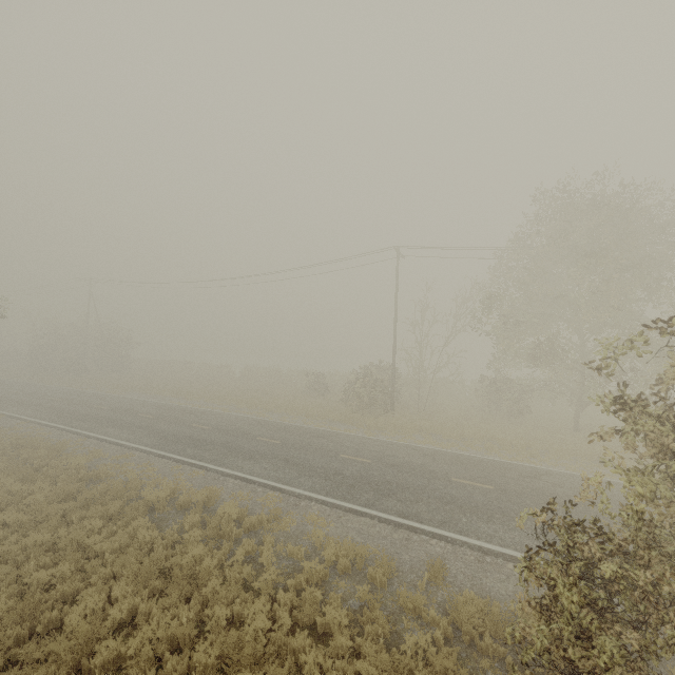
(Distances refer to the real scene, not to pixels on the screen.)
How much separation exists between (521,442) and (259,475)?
44.8ft

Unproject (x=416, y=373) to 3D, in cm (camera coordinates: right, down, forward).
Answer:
(567, 262, 2434)

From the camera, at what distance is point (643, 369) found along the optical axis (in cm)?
2088

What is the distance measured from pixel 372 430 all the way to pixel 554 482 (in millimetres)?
9724

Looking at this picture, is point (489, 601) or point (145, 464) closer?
point (489, 601)

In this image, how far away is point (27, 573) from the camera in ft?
26.5

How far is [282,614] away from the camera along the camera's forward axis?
22.9 feet

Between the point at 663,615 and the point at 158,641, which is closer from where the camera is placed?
the point at 663,615

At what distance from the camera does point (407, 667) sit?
19.6ft

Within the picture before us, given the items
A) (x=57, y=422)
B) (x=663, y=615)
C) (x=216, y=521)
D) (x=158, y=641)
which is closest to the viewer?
(x=663, y=615)

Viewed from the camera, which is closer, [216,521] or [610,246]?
[216,521]

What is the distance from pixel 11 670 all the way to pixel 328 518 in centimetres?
742

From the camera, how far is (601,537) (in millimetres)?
5316

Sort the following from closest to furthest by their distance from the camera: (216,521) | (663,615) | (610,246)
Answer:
(663,615) < (216,521) < (610,246)

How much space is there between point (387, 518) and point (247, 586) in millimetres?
4576

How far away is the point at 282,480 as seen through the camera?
1324 centimetres

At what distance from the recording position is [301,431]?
1938cm

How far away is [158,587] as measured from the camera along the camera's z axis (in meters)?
7.98

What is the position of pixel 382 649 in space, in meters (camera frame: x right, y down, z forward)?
(0.85, 5.94, 6.43)

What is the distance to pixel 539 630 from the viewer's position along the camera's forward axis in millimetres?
4793

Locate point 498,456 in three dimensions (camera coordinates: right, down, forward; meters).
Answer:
(7.97, 5.88, 16.72)

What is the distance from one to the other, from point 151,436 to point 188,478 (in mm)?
6012

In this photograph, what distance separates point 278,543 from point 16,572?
6.17m
